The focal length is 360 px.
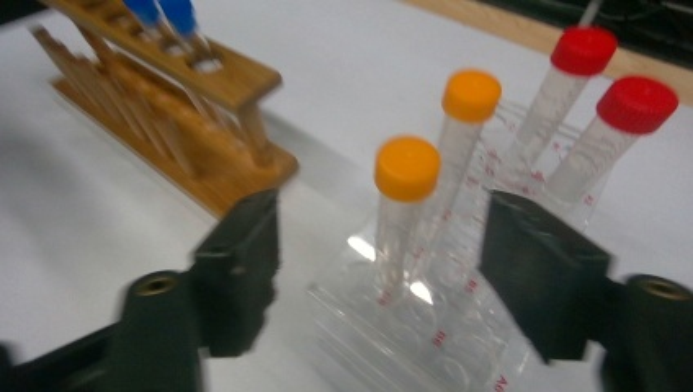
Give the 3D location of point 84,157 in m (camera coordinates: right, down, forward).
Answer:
(-0.209, -0.030, 0.282)

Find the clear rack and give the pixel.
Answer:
(442,327)

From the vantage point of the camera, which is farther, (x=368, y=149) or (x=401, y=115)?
(x=401, y=115)

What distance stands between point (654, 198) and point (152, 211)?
355 millimetres

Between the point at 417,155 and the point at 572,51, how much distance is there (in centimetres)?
8.5

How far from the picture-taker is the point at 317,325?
0.202m

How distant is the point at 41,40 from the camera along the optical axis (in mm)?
260

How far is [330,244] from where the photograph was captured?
0.763 ft

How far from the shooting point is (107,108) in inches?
10.43

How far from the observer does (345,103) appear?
0.315 m

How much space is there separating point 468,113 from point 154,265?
0.206 meters

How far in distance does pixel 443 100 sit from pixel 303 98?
200 millimetres

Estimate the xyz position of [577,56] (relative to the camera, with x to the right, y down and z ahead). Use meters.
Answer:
(0.092, -0.055, 0.140)

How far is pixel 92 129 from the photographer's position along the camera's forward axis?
30.2cm

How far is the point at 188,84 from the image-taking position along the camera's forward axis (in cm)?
20.2

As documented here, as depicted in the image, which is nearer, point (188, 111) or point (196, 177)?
point (196, 177)

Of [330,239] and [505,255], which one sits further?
[330,239]

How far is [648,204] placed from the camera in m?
0.246
